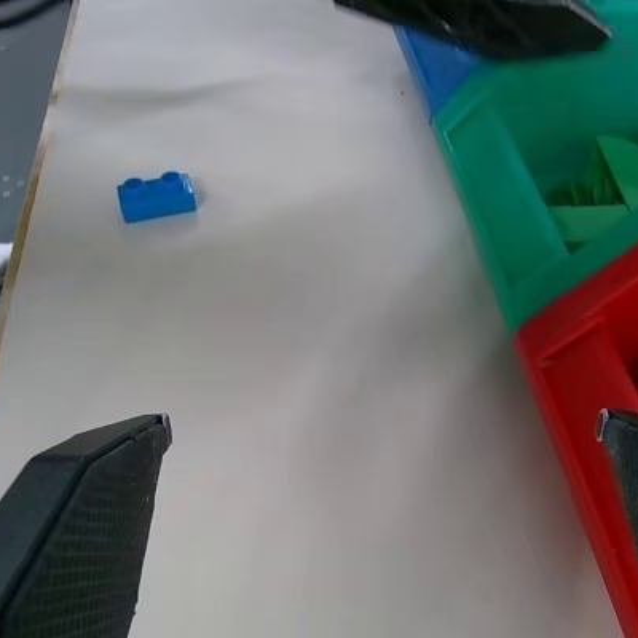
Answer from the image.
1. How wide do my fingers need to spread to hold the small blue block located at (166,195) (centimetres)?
1.6 centimetres
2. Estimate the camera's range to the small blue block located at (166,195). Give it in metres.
0.278 metres
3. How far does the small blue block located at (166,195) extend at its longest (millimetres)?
31 millimetres
